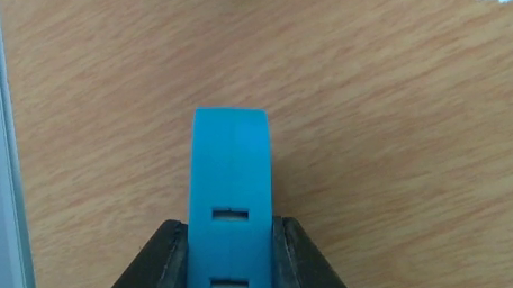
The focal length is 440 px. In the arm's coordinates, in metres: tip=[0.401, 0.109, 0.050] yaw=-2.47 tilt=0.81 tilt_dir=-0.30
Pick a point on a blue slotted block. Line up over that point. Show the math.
Blue slotted block: at (232, 159)
Spot straight below the gripper: (231, 243)
Offset right in the picture: about 0.005 m
Offset up in the picture: about 0.018 m
Picture right, in the arm's axes = (cos(yaw), sin(yaw)) = (cos(-2.47), sin(-2.47)) = (-0.783, -0.622)
Picture up, in the arm's axes = (-sin(yaw), cos(yaw)) = (0.622, -0.783)
Move = offset right * picture right + offset up * picture up = 0.005 * (-0.783, -0.622) + 0.018 * (0.622, -0.783) = (0.007, -0.017) m
Target = tip + move = (0.401, 0.109) + (0.007, -0.017) = (0.408, 0.092) m
Distance to move = sqrt(0.007^2 + (-0.017)^2) = 0.018 m
Lined up before moving (within 0.02 m)? 0.018 < 0.02, so yes
